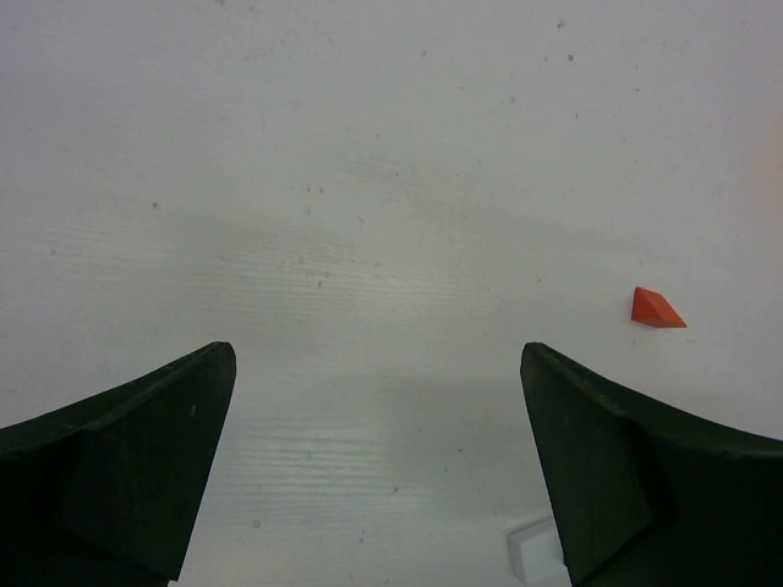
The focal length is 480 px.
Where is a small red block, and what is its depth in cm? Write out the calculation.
Position in the image: (651, 311)
Edge pixels: (654, 327), (663, 298)
Size in pixels = sqrt((663 - 654)^2 + (327 - 298)^2) = 30 px
True size ≈ 2.5 cm
Depth = focal length * true size / size in pixels = 480 * 2.5 / 30 = 40.0 cm
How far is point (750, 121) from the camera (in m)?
0.46
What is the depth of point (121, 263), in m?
0.26
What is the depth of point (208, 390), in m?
0.13
